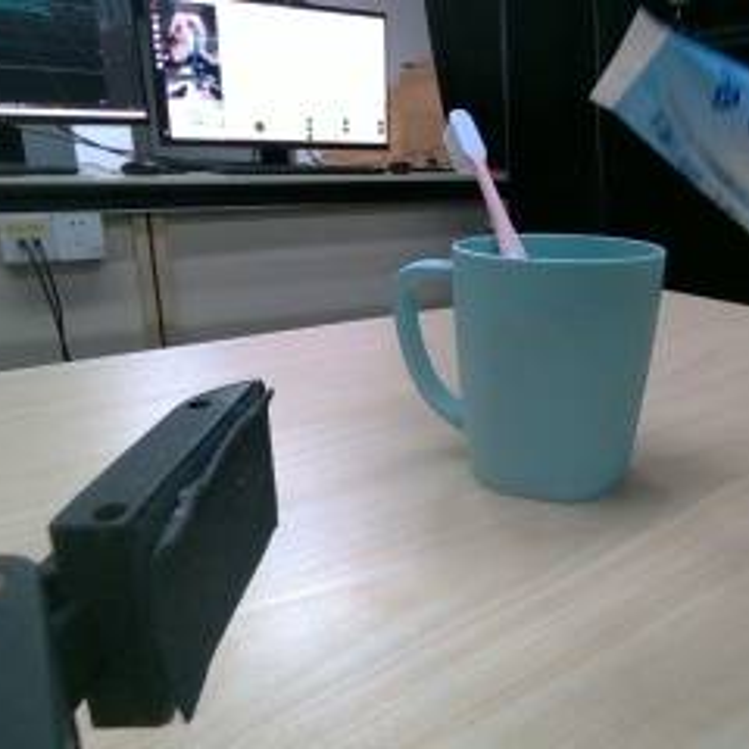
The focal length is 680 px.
Q: the teal cup at (557,307) how wide
A rough figure will do.
A: I'd say 0.11 meters.
